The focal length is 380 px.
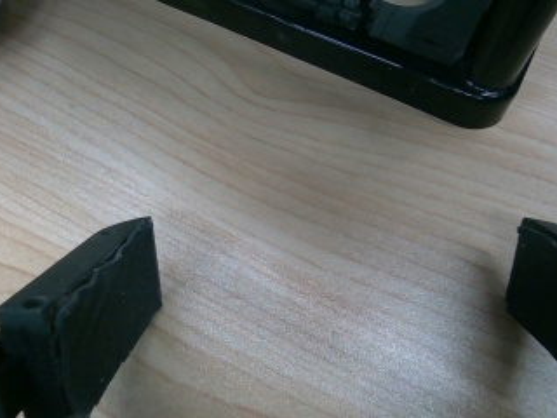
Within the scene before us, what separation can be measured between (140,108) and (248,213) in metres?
0.056

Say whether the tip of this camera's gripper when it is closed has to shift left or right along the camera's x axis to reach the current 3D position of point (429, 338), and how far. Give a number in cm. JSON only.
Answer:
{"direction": "right", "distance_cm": 2.3}

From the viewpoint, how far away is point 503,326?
0.093 m

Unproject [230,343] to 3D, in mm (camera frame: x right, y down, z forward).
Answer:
(-12, 34, 96)

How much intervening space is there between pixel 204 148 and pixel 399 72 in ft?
0.222

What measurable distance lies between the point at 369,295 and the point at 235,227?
0.138ft

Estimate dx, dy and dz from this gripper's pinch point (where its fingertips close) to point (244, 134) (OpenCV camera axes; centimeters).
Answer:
(-2.6, -3.1, 1.3)

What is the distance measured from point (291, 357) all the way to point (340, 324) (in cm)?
1.5

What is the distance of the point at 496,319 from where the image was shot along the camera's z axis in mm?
94

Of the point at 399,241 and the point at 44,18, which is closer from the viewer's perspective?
the point at 399,241

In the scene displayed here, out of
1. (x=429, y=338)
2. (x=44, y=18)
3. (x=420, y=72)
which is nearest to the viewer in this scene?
(x=429, y=338)

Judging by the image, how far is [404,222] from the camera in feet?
0.353

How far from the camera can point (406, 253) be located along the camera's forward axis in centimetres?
10.4

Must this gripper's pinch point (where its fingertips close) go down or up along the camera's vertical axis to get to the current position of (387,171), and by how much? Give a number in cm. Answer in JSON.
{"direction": "up", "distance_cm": 1.8}

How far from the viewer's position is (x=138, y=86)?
13.7 centimetres

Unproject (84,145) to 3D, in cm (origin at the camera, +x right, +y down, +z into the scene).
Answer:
(-6.3, -2.1, 12.7)

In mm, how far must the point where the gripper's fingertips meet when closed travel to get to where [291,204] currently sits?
14

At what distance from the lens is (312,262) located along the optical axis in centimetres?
10.4

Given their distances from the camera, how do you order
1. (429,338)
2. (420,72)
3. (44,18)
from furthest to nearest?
(44,18), (420,72), (429,338)

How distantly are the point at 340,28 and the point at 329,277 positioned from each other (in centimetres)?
8.5

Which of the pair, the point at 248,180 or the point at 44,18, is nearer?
the point at 248,180

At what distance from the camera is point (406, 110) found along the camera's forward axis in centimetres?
12.6

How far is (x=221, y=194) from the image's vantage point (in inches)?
4.55

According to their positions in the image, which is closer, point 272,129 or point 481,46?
point 481,46

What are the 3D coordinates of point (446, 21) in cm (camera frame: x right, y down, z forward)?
(5.6, -6.3, 12.3)

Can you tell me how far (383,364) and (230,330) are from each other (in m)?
0.039

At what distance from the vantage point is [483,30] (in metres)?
0.101
